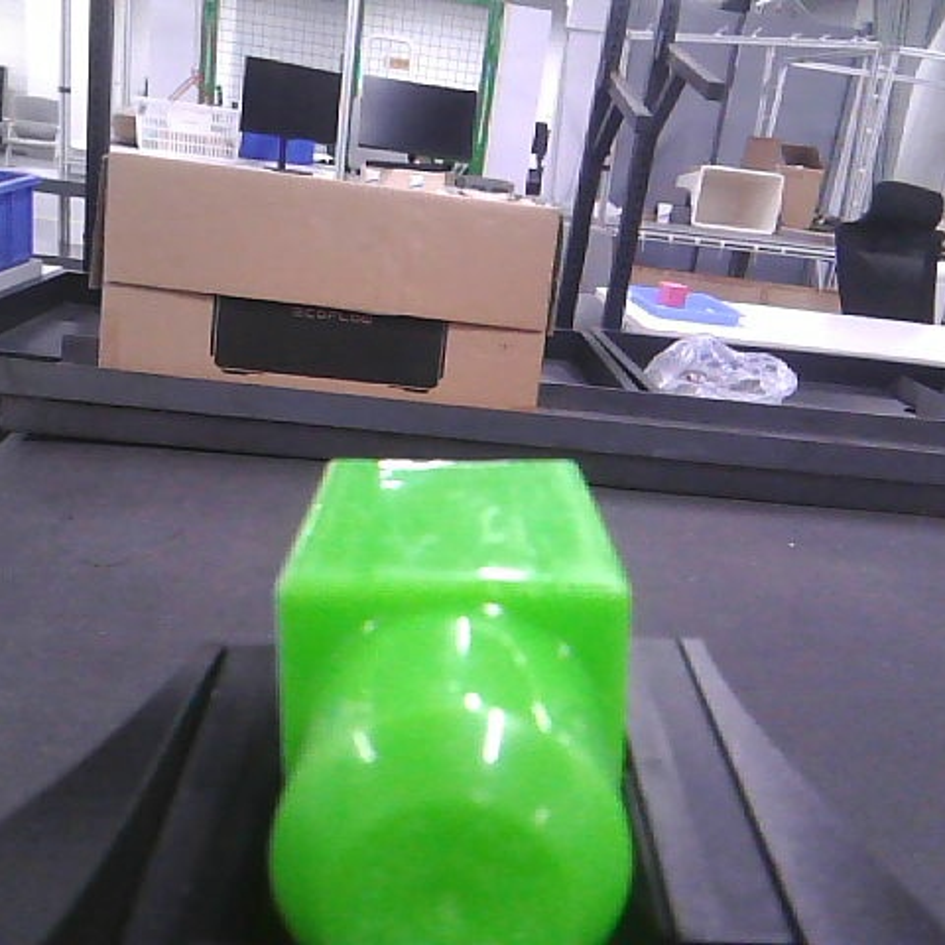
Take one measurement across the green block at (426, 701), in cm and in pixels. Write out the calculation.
True size ≈ 3.2 cm
Edge pixels: (278, 701), (627, 701)
Size in the image = 627 − 278 = 349 px
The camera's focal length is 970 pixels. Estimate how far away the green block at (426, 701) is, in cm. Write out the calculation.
Depth = focal length × true size / size in the image = 970 × 3.2 / 349 = 8.9 cm
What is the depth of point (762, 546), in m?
0.940
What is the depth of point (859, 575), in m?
0.905
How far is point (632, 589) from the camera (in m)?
0.818
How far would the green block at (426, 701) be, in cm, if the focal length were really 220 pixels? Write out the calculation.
Depth = focal length × true size / size in the image = 220 × 3.2 / 349 = 2.0 cm
